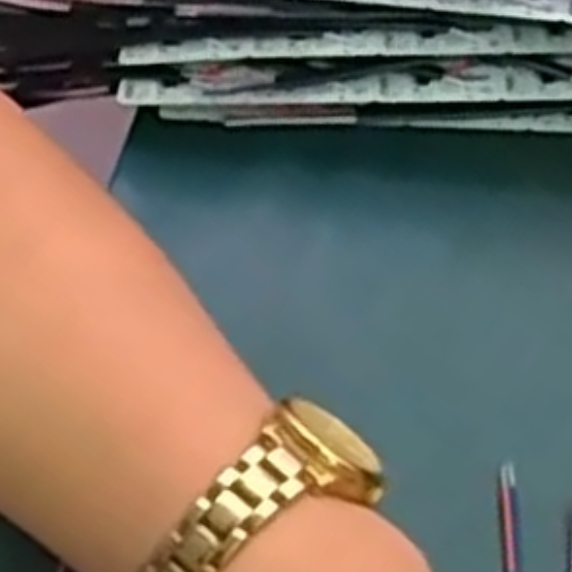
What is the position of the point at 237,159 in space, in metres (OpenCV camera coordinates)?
(-0.015, -0.040, 0.400)

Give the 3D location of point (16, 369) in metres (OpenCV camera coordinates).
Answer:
(-0.058, 0.017, 0.284)

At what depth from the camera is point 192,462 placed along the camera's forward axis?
27.0 centimetres

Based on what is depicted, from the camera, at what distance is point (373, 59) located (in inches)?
15.22

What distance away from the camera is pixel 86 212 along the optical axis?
0.324 meters

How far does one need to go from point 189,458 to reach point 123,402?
1.9 centimetres

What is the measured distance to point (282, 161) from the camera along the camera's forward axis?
399 millimetres

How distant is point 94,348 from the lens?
284 millimetres

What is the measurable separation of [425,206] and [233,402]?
131mm

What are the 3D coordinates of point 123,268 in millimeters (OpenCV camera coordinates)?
(-39, -5, 310)

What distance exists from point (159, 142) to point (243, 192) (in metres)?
0.032

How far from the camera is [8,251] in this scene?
0.302 metres

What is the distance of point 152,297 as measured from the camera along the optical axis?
305mm

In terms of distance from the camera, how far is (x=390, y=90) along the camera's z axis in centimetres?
39.1

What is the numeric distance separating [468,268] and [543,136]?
58 mm

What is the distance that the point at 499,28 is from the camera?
37.6 centimetres

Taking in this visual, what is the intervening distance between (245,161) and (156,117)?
32 millimetres
